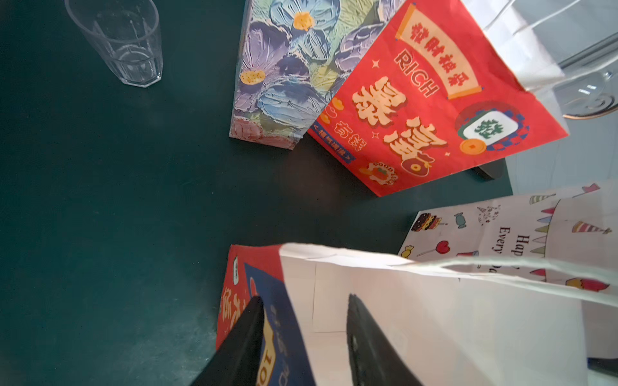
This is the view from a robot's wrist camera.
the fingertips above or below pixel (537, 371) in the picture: above
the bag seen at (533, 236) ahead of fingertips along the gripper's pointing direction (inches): 5.9
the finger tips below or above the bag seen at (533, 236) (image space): below
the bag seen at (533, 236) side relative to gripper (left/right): right
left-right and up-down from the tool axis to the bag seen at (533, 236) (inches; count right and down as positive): [11.1, 3.3]
